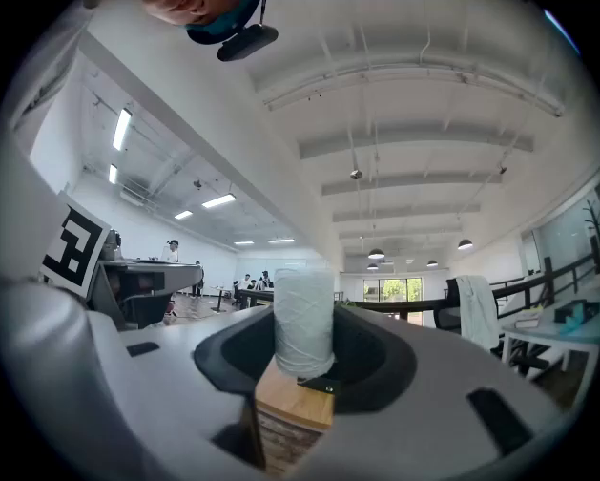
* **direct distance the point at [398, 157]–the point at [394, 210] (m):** 2.194
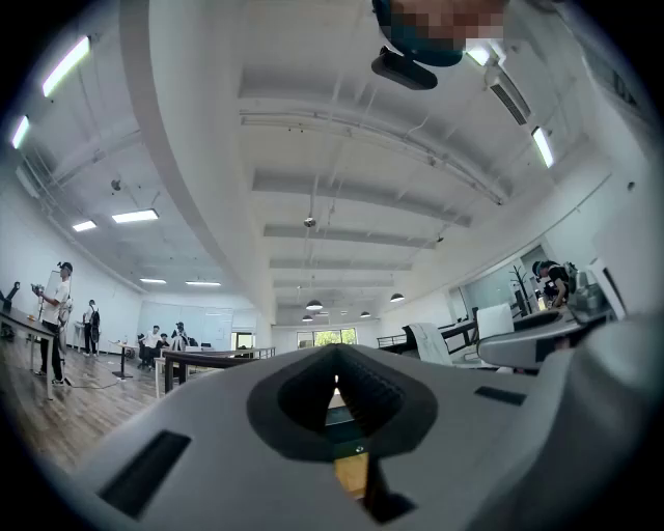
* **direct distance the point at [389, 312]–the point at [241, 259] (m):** 6.257
